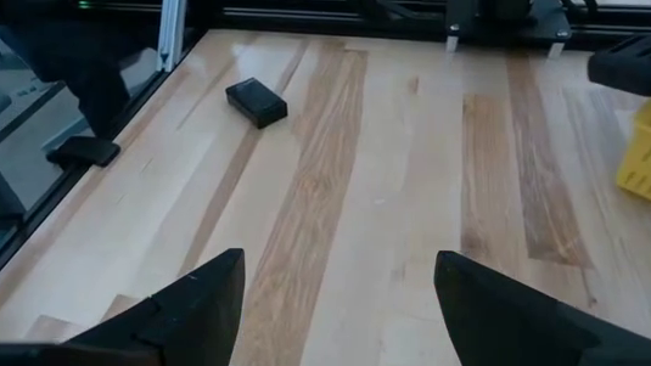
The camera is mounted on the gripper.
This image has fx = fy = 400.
The direct distance between the flat black rectangle at (257, 102) and the wooden tabletop at (402, 172) works out to 15.2 cm.
The range from the camera to the flat black rectangle at (257, 102) is 37.7 cm.
The depth of the wooden tabletop at (402, 172) is 32.9 cm.
